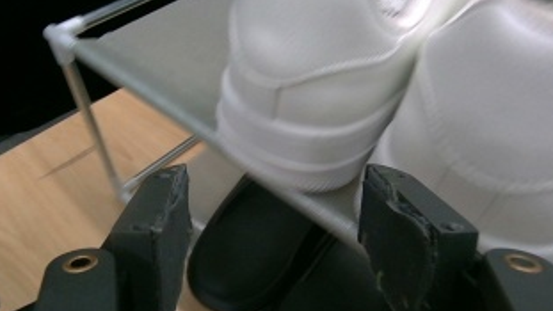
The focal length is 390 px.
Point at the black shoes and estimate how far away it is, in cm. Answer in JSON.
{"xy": [260, 255], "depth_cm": 34.4}
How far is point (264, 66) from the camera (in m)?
0.155
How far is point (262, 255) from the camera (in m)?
0.344
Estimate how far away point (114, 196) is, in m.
0.431
